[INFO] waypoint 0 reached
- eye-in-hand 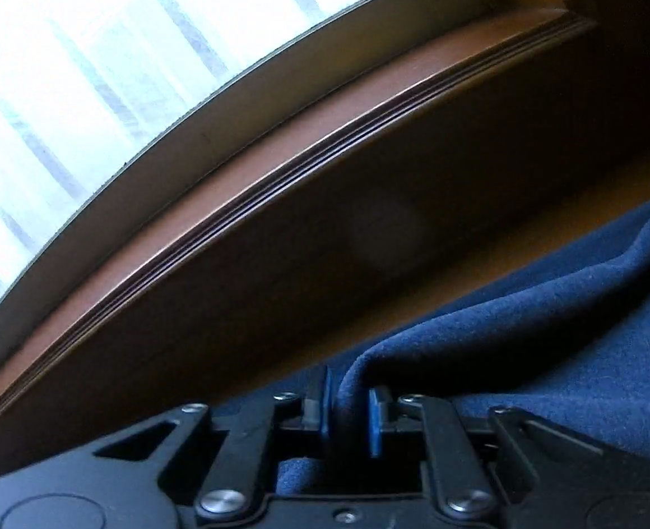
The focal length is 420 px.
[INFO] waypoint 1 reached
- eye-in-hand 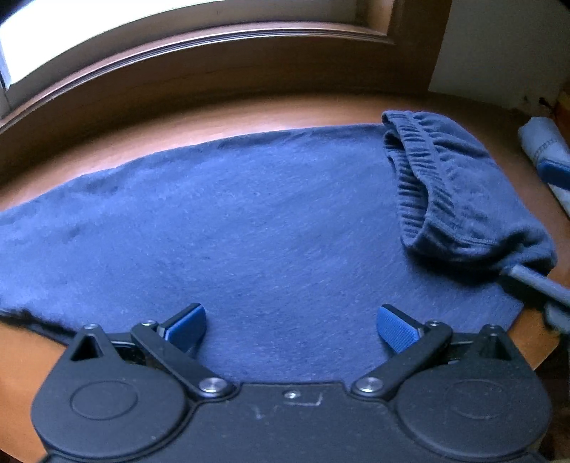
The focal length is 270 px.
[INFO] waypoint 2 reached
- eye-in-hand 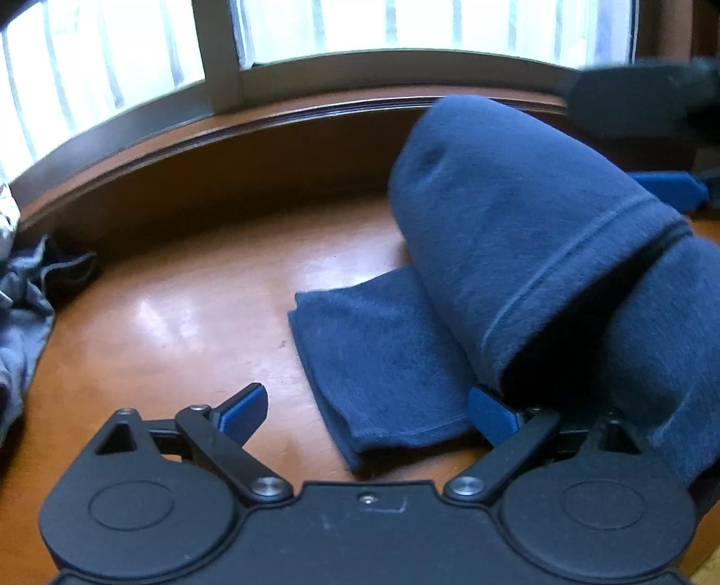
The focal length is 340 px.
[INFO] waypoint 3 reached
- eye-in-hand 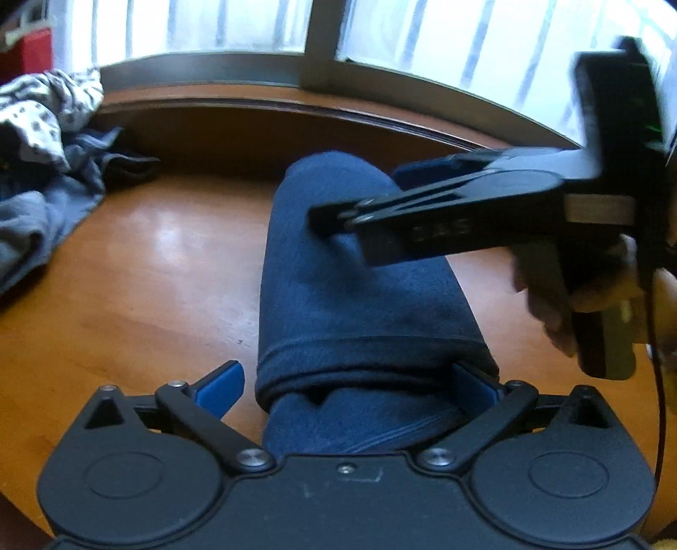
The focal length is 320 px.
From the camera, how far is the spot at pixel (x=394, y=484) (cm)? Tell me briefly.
About 5.0 cm.
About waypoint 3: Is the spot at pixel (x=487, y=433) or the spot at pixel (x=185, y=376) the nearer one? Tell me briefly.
Looks like the spot at pixel (x=487, y=433).
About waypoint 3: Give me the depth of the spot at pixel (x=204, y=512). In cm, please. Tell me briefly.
Roughly 3.9 cm.
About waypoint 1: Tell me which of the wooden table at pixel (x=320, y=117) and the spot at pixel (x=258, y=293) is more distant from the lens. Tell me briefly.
The wooden table at pixel (x=320, y=117).
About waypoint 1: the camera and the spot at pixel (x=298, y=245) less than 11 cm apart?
No.
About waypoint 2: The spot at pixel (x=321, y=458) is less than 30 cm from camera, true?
Yes.
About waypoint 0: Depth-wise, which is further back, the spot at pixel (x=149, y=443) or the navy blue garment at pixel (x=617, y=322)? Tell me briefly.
I'd go with the navy blue garment at pixel (x=617, y=322).
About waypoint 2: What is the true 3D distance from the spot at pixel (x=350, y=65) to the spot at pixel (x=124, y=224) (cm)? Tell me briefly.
Straight line: 33.5 cm.
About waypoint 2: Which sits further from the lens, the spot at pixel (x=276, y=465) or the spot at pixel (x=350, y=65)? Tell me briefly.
The spot at pixel (x=350, y=65) sits farther back.
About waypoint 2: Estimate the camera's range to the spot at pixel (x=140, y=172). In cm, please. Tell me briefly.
The camera is 26.7 cm from the spot at pixel (x=140, y=172).
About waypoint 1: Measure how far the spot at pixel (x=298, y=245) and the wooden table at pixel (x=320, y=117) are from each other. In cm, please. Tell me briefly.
Around 17.5 cm.
